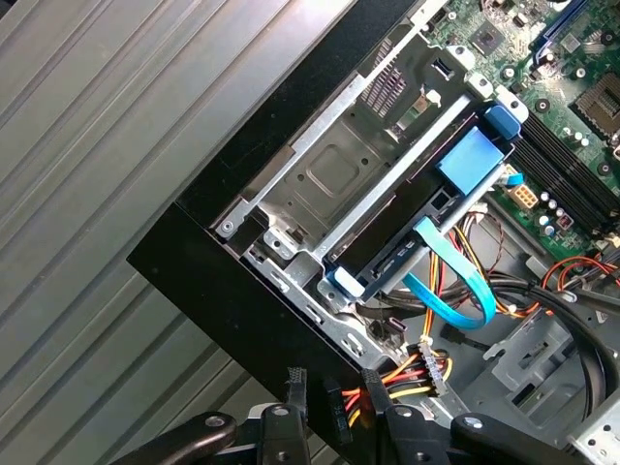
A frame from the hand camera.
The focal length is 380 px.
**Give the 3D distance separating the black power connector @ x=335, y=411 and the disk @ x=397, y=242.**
3.2 in

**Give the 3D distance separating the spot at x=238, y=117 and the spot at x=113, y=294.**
7.7 in

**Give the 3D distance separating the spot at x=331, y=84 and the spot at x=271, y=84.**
7.5 in

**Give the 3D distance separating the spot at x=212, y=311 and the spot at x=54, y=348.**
10.9 in

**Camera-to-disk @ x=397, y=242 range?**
7.4 in

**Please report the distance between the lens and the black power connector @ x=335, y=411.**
6.2 in

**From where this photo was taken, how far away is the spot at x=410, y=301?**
10.5 in

